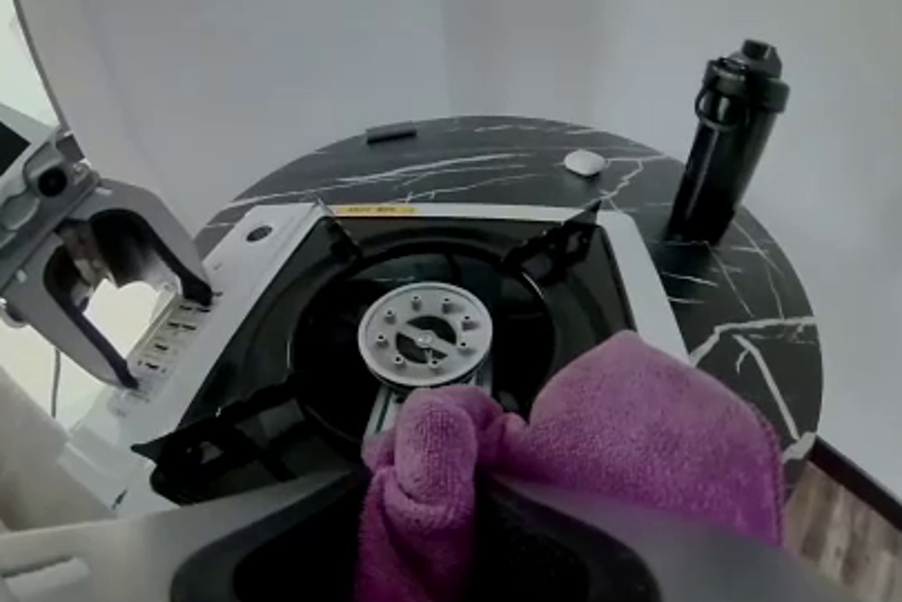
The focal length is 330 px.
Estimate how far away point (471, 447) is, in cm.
9.6
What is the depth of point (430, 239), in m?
0.21
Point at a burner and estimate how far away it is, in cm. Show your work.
Location: (424, 335)
Edge pixels: (359, 334), (491, 334)
Span in pixels = 491 - 359 = 132 px
Actual span ~ 6.7 cm
Depth = focal length * actual span / span in pixels = 330 * 6.7 / 132 = 16.8 cm
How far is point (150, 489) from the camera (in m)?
0.12
